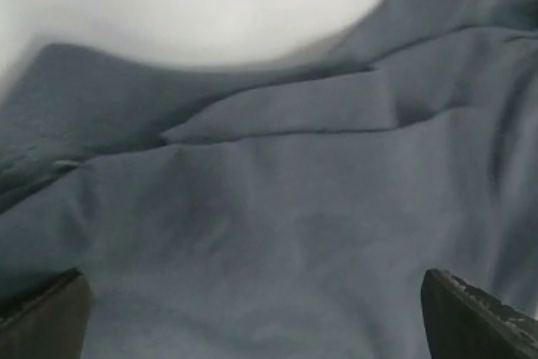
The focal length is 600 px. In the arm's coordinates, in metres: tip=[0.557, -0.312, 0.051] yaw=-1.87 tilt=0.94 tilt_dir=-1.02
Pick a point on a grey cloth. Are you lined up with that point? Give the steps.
Grey cloth: pixel (255, 221)
Spot straight below the gripper: (207, 263)
Offset right in the image ≈ 0.018 m
Offset up in the image ≈ 0.009 m
Image right, in the arm's axes = (cos(yaw), sin(yaw)) = (cos(-1.87), sin(-1.87)) = (-0.295, -0.956)
Image up, in the arm's axes = (-sin(yaw), cos(yaw)) = (0.956, -0.295)
Move = offset right × image right + offset up × image up = 0.018 × (-0.295, -0.956) + 0.009 × (0.956, -0.295) = (0.003, -0.020) m
Target = tip + move = (0.557, -0.312) + (0.003, -0.020) = (0.560, -0.332) m
Distance to move = √(0.003² + (-0.020)²) = 0.02022 m
Lined up (within 0.02 m)? 0.02022 ≥ 0.02, so no
